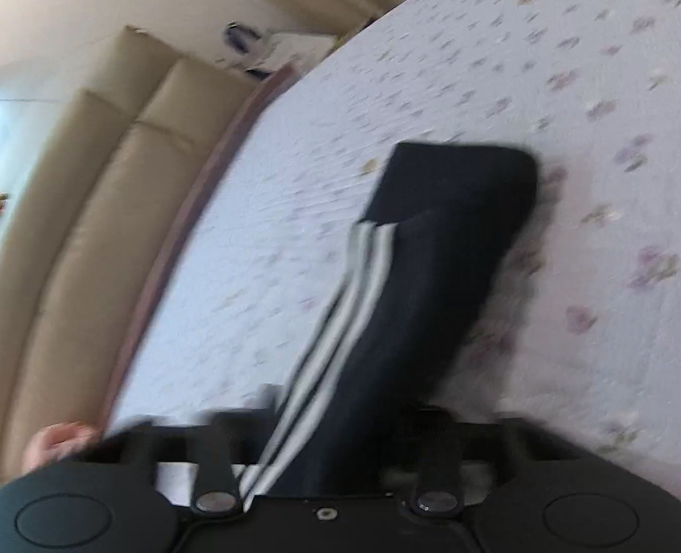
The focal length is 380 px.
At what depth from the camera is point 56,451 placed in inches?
25.53

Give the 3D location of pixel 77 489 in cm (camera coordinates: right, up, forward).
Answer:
(-4.8, -3.8, 4.8)

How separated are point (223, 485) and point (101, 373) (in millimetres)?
1044

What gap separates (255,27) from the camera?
45.70 inches

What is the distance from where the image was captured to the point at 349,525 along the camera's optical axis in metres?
0.050

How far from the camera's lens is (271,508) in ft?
0.177

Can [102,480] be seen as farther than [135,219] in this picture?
No

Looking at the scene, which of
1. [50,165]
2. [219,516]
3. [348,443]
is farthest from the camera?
[50,165]

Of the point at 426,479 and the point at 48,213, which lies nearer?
the point at 426,479

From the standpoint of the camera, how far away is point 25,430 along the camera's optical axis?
2.516 ft

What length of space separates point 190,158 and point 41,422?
35.29 inches

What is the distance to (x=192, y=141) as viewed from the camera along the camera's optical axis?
3.085 feet

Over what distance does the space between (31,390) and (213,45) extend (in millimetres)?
1296

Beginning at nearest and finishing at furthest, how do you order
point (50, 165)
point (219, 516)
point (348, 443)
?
point (219, 516), point (348, 443), point (50, 165)

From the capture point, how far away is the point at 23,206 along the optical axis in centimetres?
78.2

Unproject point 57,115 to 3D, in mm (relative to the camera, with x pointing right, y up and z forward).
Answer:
(-825, 497, 804)

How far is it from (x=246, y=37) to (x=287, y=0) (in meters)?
0.199

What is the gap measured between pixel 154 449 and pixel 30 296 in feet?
3.679

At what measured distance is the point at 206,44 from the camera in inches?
44.07

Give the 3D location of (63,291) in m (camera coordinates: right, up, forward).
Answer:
(-0.748, -0.026, 0.820)

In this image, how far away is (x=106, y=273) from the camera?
86.9 cm

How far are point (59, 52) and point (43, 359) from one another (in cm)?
104.2

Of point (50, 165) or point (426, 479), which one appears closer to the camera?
point (426, 479)
